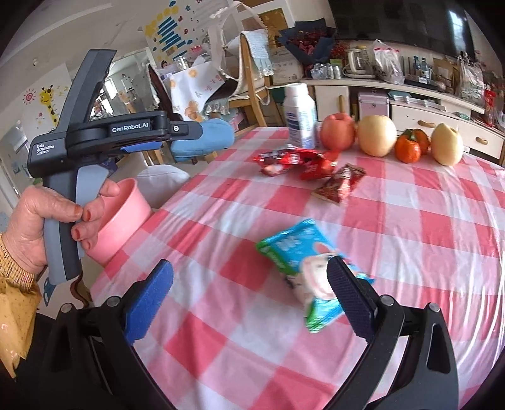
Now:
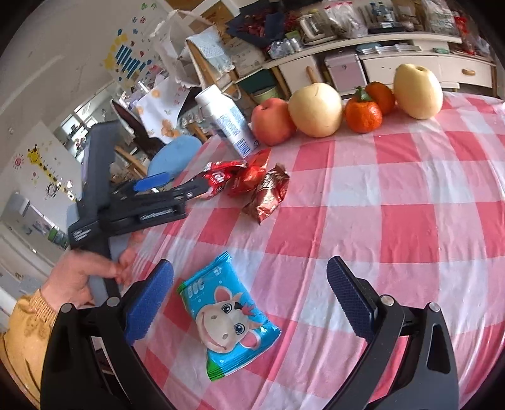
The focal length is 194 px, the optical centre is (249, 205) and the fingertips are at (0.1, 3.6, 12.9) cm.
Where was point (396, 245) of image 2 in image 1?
[431, 234]
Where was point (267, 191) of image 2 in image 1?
[345, 179]
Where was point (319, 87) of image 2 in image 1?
[387, 120]
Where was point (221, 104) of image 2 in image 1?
[306, 101]
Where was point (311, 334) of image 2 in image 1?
[387, 285]
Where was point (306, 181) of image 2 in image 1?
[366, 183]
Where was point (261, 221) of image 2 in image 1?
[339, 201]
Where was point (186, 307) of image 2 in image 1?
[279, 260]
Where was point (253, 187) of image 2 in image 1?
[330, 175]
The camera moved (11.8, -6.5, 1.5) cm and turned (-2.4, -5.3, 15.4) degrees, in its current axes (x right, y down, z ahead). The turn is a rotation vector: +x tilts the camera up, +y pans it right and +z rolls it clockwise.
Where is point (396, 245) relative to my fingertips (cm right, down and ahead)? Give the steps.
Same point in image 1: (431, 234)
Lens distortion: too large to triangulate
Estimated depth ≈ 12.1 cm
Right of the camera ≈ 11.9 cm
Down from the camera ≈ 3.2 cm
From the fingertips = (right, down, depth) - fingertips = (11.9, 3.2, 12.1) - (0.1, 3.6, 12.9) = (11.8, -0.4, -0.8) cm
If I closed now, would that point be between the fingertips? no
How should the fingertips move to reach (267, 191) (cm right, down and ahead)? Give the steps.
Same point in image 1: (345, 179)
Lens distortion: too large to triangulate
Estimated depth ≈ 20.9 cm
Right of the camera = (x - centre x) × depth / focal length = (267 - 249) × 20.9 / 194 = 1.9 cm
Down from the camera = (y - centre y) × depth / focal length = (191 - 205) × 20.9 / 194 = -1.5 cm
From the fingertips = (right, down, depth) - fingertips = (1.9, -1.5, 20.9) - (0.1, 3.6, 12.9) = (1.8, -5.1, 8.0) cm
If I closed now, would that point be between the fingertips? no
